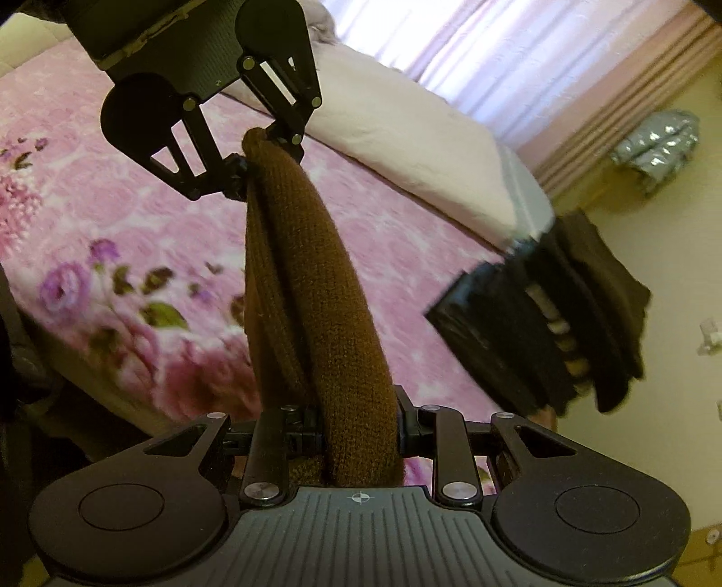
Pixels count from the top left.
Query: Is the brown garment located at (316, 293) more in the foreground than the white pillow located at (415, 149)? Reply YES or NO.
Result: YES
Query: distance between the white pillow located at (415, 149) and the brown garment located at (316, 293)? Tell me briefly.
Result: Straight line: 97.8 centimetres.
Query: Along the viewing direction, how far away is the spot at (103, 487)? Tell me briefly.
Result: About 4.8 centimetres from the camera.
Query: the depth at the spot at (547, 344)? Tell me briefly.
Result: 60.6 centimetres.
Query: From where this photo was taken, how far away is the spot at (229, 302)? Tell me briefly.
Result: 54.0 centimetres.
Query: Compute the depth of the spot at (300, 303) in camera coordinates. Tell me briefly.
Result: 11.5 centimetres, roughly.
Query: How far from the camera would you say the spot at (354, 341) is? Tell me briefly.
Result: Maybe 10.9 centimetres.
